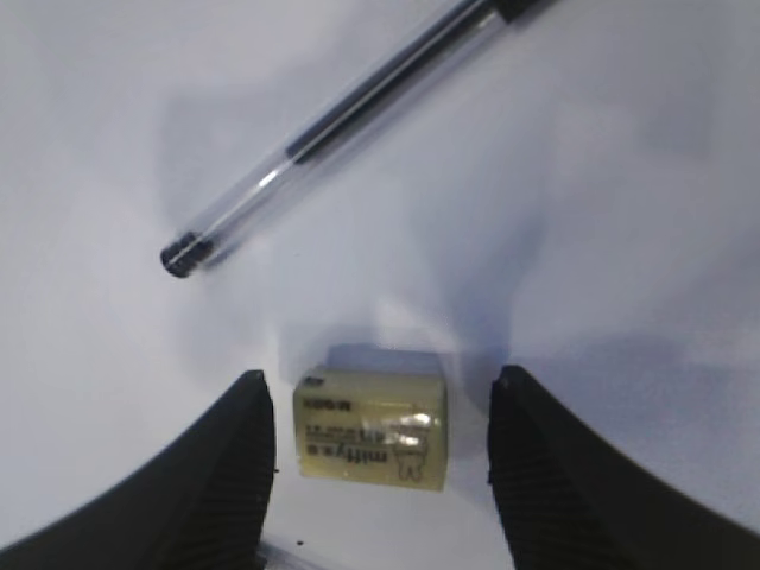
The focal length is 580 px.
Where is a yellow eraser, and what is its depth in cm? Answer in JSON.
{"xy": [374, 429], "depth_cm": 12.1}
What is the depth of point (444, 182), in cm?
11.4
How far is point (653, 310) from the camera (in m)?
0.113
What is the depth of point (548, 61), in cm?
10.4
